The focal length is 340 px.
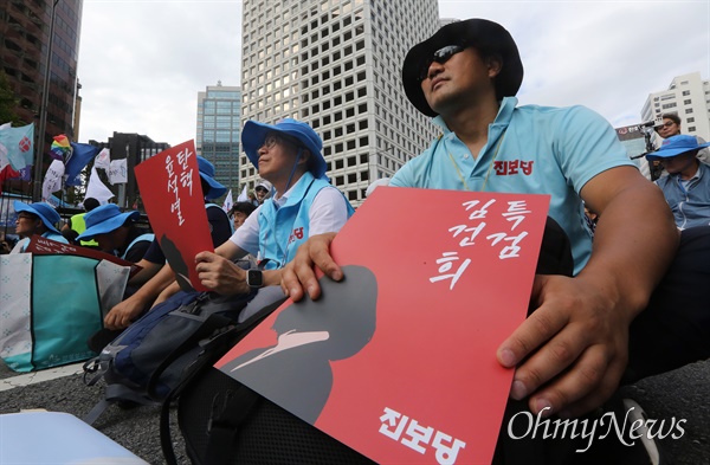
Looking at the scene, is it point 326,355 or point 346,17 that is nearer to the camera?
point 326,355

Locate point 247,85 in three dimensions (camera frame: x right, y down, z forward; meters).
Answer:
(-13.86, -18.99, 44.25)

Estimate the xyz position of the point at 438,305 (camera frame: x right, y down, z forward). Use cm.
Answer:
(12, 11, 51)

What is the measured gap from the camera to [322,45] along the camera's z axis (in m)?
38.5

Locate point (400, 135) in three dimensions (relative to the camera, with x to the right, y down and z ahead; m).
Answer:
(5.15, -10.96, 38.62)

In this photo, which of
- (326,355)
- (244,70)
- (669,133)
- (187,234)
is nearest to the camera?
(326,355)

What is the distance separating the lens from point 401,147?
38.6 metres

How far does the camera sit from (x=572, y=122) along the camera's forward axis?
3.38 ft

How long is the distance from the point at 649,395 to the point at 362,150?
33962mm

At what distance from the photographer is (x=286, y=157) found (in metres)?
1.95

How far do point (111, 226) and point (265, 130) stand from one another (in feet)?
5.86

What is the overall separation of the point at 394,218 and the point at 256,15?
54223 millimetres

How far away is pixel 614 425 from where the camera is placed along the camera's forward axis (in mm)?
567

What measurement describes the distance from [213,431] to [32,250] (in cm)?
207

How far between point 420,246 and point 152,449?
3.37 feet

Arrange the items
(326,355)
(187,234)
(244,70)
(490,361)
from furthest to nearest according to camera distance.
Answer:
(244,70)
(187,234)
(326,355)
(490,361)

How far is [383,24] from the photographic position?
37.8 m

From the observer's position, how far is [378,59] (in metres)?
35.5

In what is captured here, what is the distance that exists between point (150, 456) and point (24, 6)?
44349 mm

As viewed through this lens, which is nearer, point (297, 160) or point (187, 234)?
point (187, 234)

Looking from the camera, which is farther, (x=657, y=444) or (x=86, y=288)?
(x=86, y=288)

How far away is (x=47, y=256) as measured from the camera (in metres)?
1.82

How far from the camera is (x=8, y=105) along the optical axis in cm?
1141
